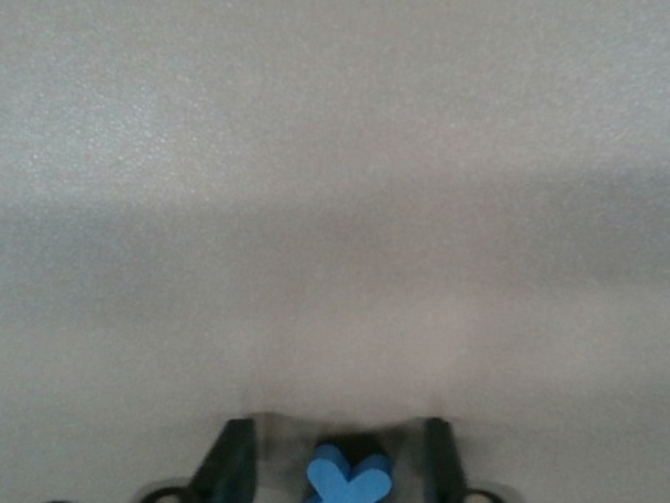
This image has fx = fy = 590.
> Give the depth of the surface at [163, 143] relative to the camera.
It's roughly 0.154 meters from the lens.
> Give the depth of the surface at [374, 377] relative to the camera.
It's roughly 0.155 meters from the lens.
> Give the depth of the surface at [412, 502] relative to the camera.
It's roughly 0.158 meters from the lens.
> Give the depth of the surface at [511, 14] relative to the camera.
It's roughly 0.139 meters from the lens.
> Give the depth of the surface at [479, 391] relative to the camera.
It's roughly 0.152 meters from the lens.
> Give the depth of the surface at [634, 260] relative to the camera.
It's roughly 0.142 meters from the lens.
